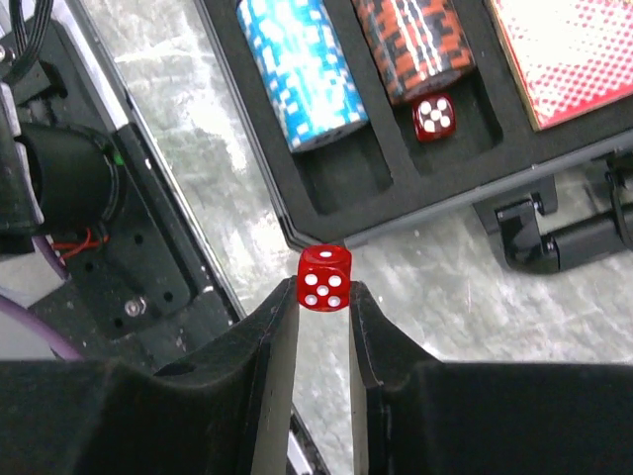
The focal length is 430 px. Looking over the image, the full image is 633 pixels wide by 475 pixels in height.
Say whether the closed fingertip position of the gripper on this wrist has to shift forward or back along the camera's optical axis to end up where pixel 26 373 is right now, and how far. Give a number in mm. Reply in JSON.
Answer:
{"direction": "back", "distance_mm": 115}

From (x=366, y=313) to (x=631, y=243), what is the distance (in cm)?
17.3

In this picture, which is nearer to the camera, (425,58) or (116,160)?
(425,58)

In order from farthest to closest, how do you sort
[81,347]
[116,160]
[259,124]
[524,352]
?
[81,347] → [116,160] → [524,352] → [259,124]

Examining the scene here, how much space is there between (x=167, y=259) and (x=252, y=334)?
190 mm

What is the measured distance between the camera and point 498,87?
180 millimetres

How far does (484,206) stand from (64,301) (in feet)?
0.884

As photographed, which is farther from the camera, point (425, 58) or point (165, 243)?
point (165, 243)

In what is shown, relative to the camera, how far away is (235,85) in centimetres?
20.6

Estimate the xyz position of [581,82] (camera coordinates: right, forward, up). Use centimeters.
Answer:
(10.8, 16.7, 6.3)

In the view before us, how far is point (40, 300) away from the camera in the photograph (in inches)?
11.69

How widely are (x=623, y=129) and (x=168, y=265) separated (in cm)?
24.9

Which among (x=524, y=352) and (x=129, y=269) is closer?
(x=524, y=352)

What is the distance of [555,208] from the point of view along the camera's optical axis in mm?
188

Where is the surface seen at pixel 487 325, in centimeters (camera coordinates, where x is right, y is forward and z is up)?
(9.9, 24.5, -5.1)

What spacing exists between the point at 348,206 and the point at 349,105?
46 millimetres

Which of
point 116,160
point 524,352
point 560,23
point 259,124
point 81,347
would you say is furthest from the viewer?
point 81,347

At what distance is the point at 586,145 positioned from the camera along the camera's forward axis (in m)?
0.177

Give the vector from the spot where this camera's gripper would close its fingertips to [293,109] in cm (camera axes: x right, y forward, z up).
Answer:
(-1.2, 3.7, 7.3)

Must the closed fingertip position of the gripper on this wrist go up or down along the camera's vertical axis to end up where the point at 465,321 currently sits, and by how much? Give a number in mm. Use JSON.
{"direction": "down", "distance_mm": 31}

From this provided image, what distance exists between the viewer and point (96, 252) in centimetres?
28.0

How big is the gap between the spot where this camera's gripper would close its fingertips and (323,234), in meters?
0.059

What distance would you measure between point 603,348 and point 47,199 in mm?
308

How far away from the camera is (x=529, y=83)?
17.2cm

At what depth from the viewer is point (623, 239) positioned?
20.3 cm

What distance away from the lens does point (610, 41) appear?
0.534 feet

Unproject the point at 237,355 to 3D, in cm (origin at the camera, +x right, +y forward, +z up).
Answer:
(-1.5, 8.2, -2.2)
